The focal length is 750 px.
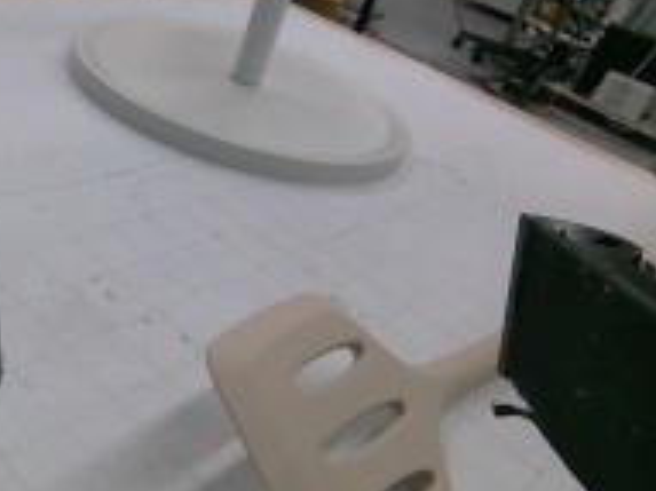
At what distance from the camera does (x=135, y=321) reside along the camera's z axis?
0.242m

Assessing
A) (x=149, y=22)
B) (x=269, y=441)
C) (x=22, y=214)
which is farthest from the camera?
(x=149, y=22)

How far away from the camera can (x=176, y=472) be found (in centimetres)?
19.7

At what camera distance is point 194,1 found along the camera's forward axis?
0.622 metres

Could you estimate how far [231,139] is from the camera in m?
0.367

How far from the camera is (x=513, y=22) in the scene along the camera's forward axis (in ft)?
12.574

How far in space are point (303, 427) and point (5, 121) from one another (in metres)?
0.231

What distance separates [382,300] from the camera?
312 mm

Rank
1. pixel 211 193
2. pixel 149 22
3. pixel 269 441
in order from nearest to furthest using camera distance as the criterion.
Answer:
pixel 269 441
pixel 211 193
pixel 149 22

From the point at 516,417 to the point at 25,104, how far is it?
0.844ft

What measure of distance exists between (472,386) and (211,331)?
96mm

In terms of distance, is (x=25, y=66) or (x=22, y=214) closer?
(x=22, y=214)

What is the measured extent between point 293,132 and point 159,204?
4.47 inches

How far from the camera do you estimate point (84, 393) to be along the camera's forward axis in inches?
8.13

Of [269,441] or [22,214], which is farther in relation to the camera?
[22,214]

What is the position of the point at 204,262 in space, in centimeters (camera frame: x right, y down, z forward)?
(-4.9, 0.7, 28.8)

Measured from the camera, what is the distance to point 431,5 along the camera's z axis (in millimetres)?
4105

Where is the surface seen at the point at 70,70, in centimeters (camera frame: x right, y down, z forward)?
(-14.4, -9.9, 39.9)

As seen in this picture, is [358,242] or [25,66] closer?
[358,242]

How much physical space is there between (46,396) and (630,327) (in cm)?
16.1

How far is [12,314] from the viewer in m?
0.221

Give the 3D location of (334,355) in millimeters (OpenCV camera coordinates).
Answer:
(1, 38, 267)

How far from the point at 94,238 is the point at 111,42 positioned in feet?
0.651
